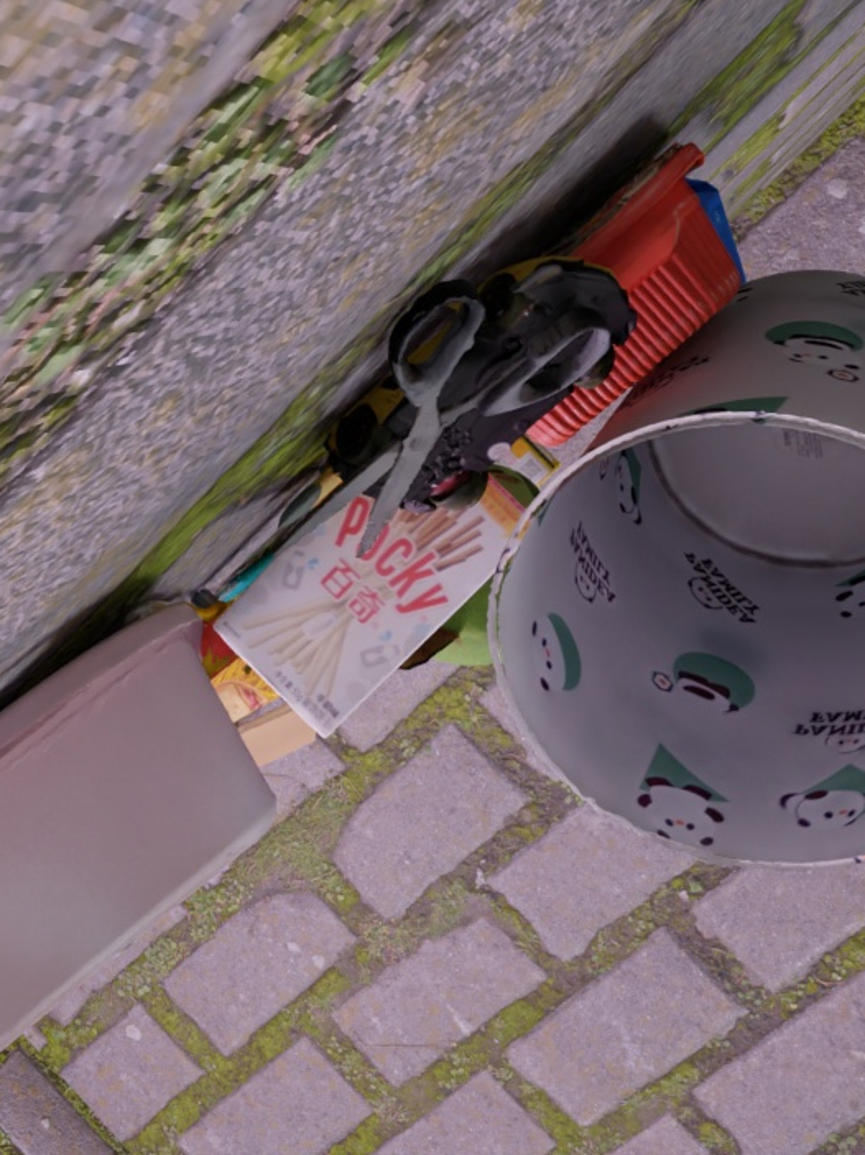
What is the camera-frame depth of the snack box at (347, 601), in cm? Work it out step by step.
Edges: (278, 693), (503, 480)
Real size across the view ≈ 15.8 cm
Size in pixels = sqrt((503 - 278)^2 + (693 - 480)^2) = 310 px
Focal length ≈ 1510 px
Distance from the camera = focal length * real size / size in pixels = 1510 * 15.8 / 310 = 77.0 cm
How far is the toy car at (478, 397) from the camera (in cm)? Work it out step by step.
Edges: (343, 486), (592, 264)
Real size across the view ≈ 14.4 cm
Size in pixels = sqrt((592 - 343)^2 + (486 - 264)^2) = 334 px
Distance from the camera = focal length * real size / size in pixels = 1510 * 14.4 / 334 = 65.1 cm
